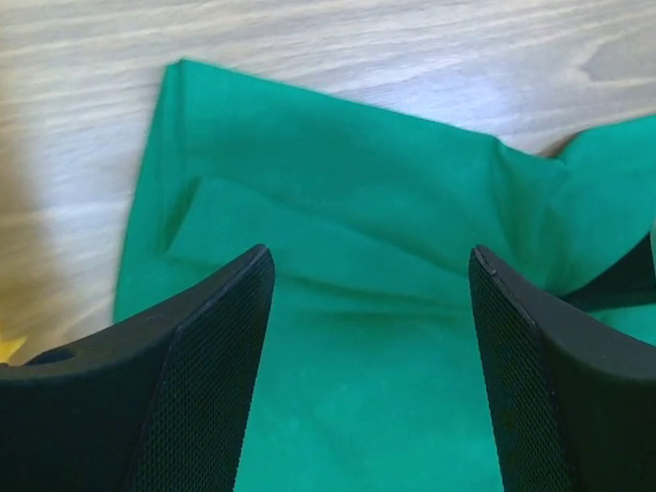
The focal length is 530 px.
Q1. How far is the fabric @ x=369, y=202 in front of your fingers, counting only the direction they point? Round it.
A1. 8cm in the pointing direction.

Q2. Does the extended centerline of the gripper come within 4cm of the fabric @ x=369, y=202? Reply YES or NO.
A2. NO

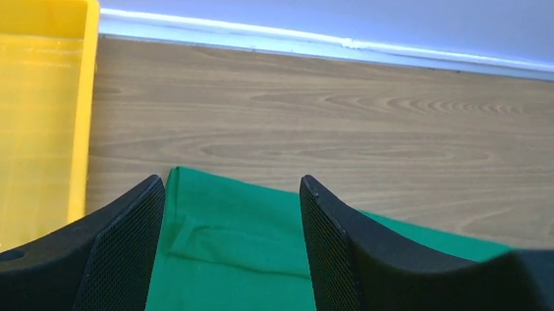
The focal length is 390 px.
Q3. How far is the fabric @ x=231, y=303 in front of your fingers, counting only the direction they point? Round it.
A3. 2cm in the pointing direction.

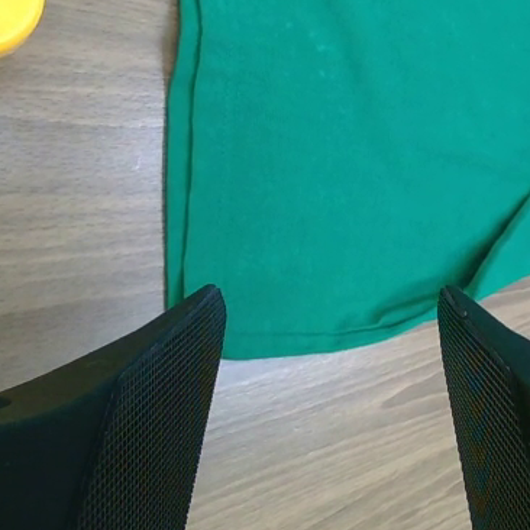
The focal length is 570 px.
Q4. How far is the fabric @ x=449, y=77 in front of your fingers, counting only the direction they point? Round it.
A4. 20cm in the pointing direction.

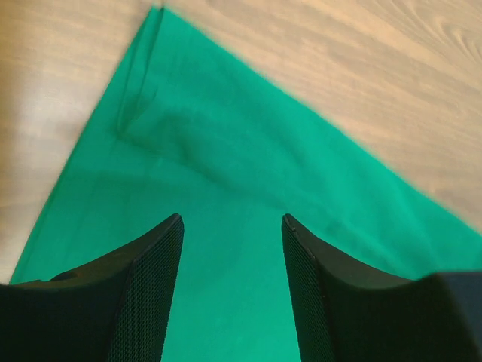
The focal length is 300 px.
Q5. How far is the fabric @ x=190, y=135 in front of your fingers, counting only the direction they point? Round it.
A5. 8cm in the pointing direction.

